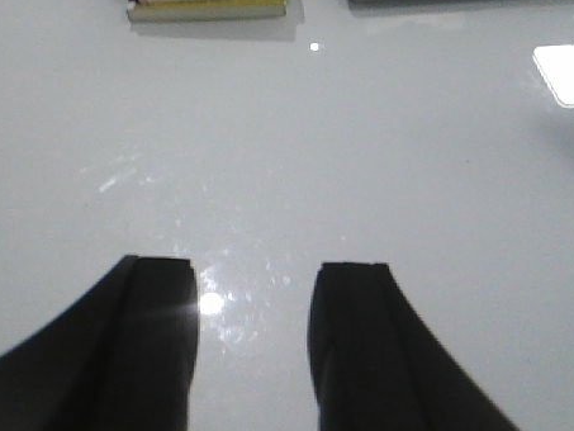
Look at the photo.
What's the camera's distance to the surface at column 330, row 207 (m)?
approximately 0.445 meters

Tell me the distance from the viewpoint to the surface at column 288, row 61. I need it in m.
approximately 0.552 meters

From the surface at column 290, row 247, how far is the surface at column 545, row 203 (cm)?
approximately 18.2 centimeters

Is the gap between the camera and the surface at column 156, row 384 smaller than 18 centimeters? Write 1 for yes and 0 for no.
1

